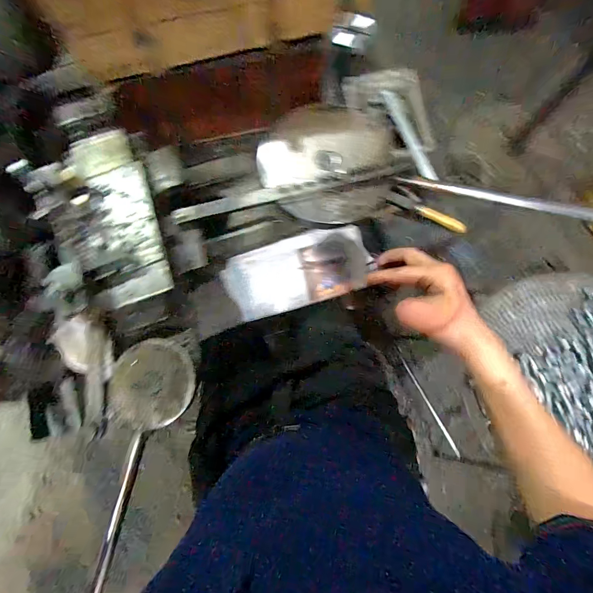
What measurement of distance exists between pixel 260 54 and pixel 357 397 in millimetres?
566

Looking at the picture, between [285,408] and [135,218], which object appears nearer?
[135,218]

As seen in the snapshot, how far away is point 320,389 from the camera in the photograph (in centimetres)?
55.6

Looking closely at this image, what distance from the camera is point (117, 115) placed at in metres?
0.47

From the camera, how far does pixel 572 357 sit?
0.61 meters

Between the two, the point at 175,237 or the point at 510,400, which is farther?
the point at 175,237

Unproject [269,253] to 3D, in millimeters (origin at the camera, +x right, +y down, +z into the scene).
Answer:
(-46, -73, 577)

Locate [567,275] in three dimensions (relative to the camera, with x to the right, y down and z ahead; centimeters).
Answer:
(50.3, -3.9, 63.3)

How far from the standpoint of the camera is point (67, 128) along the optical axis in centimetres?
46.7

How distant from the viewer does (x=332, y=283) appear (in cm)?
59.5

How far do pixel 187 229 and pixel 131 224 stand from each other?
0.241 feet

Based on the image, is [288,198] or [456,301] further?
[288,198]

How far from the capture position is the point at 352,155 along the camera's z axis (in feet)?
1.67

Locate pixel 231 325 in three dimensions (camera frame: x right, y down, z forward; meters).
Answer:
(-0.110, 0.049, 0.585)

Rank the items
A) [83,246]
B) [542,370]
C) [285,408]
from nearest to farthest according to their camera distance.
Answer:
[83,246] < [285,408] < [542,370]

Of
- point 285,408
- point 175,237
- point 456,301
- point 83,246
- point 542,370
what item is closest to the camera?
point 456,301

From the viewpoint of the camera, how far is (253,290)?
0.59 meters

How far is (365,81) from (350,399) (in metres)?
0.56

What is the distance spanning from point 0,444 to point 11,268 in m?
0.27

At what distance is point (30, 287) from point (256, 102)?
0.46 metres

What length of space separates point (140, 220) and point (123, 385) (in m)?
0.20

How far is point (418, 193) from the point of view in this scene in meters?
0.60

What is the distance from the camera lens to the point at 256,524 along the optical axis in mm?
396
